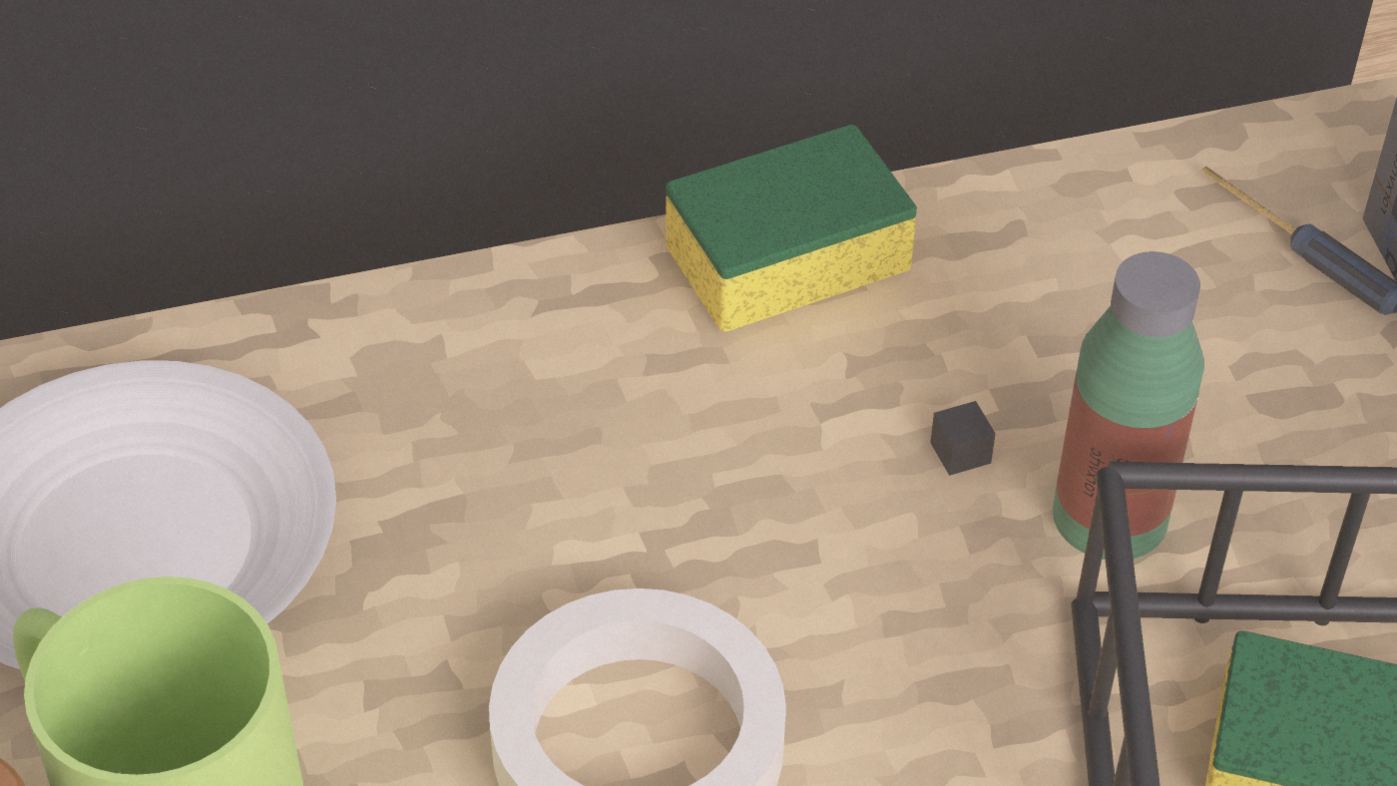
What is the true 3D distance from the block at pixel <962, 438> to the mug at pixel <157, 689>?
about 0.328 m
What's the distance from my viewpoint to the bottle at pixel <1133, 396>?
about 0.921 m
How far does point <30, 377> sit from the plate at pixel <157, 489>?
about 0.087 m
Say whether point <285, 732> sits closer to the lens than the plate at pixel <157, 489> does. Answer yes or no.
yes
